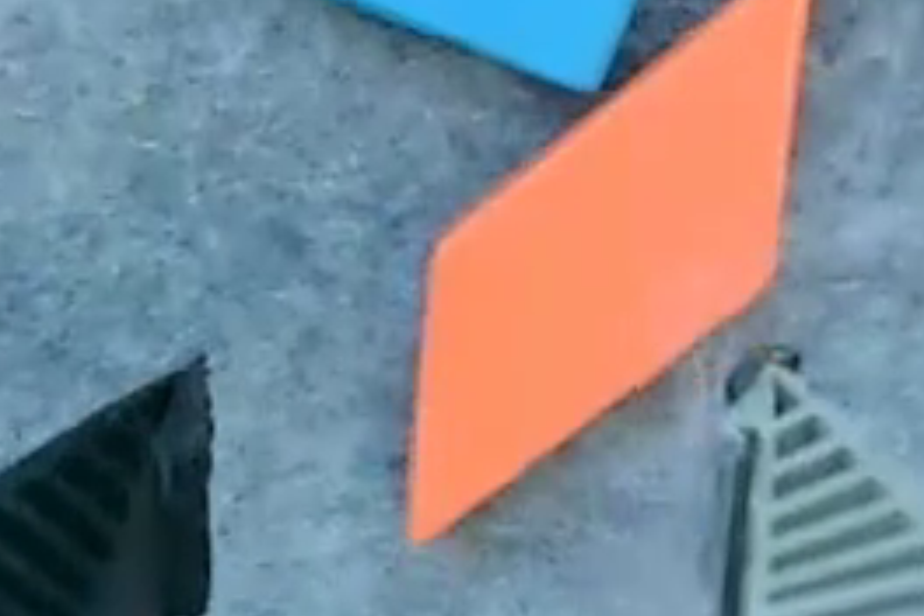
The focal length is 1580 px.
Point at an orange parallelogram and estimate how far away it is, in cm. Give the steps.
Position in the image: (568, 288)
Edges: (539, 158), (688, 343)
Span in pixels = √((688 − 539)² + (343 − 158)²) = 238 px
Actual span ≈ 2.4 cm
Distance from the camera = focal length × actual span ÷ span in pixels = 1580 × 2.4 ÷ 238 = 15.9 cm
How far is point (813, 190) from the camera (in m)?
0.166
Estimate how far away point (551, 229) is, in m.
0.162
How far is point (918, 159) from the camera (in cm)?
16.4
